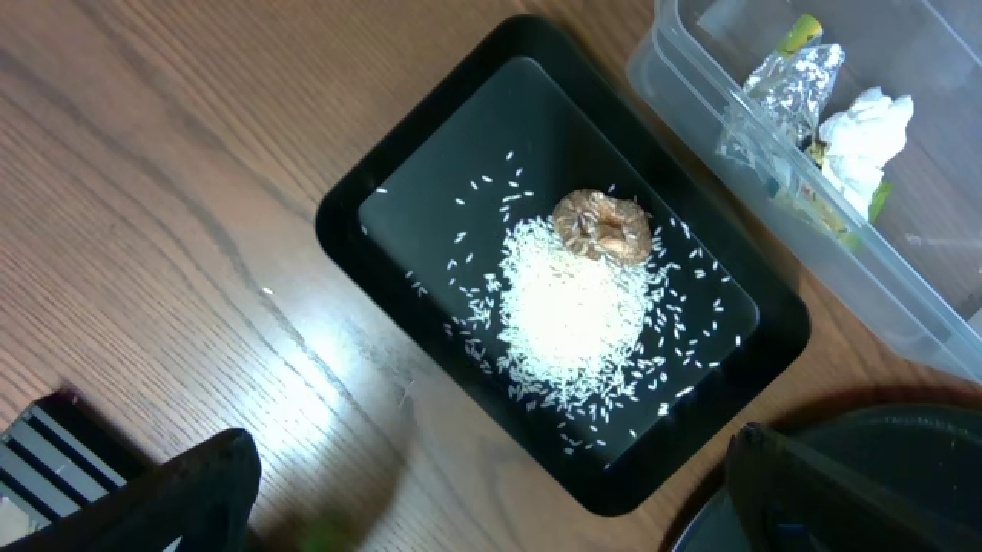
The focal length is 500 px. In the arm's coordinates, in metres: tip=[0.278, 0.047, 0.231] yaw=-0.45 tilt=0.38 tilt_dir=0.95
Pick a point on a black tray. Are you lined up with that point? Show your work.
Black tray: pixel (527, 112)
Where the gripper would land: (468, 299)
Offset right in the image ≈ 0.037 m
Offset up in the image ≈ 0.121 m
Image right, in the arm's axes = (cos(yaw), sin(yaw)) = (cos(-0.45), sin(-0.45)) = (0.900, -0.435)
Image up, in the arm's axes = (-sin(yaw), cos(yaw)) = (0.435, 0.900)
Move = offset right × image right + offset up × image up = 0.037 × (0.900, -0.435) + 0.121 × (0.435, 0.900) = (0.086, 0.093) m
New position = tip + move = (0.278, 0.047) + (0.086, 0.093) = (0.364, 0.140) m
Length of the move = √(0.086² + 0.093²) = 0.127 m
Lined up (within 0.02 m)? 0.127 ≥ 0.02, so no
